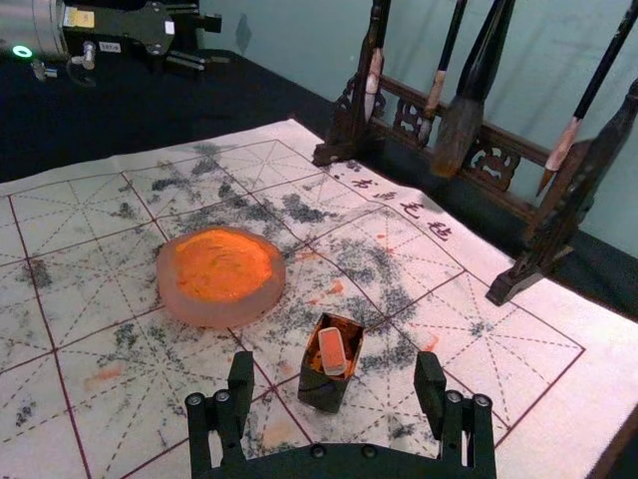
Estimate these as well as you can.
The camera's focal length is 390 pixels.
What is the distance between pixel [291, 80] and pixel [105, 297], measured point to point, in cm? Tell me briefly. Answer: Going straight from pixel [291, 80] to pixel [105, 297] covers 55.6 centimeters.
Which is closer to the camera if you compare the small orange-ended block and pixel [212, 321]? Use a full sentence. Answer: When the small orange-ended block and pixel [212, 321] are compared by distance to the camera, the closer is the small orange-ended block.
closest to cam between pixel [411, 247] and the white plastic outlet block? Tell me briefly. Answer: I can't see the white plastic outlet block here.
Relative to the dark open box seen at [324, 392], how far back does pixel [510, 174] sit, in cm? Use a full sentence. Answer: Relative to the dark open box seen at [324, 392], pixel [510, 174] is further back by 11.0 centimeters.
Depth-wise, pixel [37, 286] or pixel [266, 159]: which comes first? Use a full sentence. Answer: Of pixel [37, 286] and pixel [266, 159], the one in front from the camera's view is pixel [37, 286].
